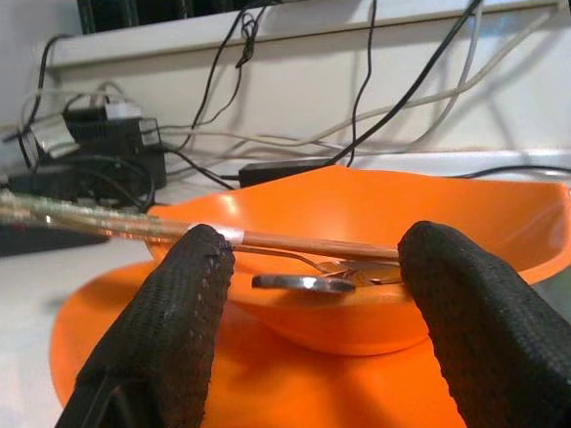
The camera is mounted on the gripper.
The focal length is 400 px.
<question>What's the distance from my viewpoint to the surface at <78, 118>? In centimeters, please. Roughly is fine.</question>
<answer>Approx. 55 cm</answer>
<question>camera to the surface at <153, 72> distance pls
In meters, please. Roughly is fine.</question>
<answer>Approx. 0.62 m</answer>
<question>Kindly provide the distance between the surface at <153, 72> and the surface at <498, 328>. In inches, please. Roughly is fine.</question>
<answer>Approx. 26 in</answer>
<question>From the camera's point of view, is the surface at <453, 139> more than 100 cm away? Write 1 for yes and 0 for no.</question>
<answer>0</answer>
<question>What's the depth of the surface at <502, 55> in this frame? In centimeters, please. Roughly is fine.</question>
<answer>Approx. 41 cm</answer>
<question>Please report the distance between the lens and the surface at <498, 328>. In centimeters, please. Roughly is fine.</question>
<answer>Approx. 6 cm</answer>
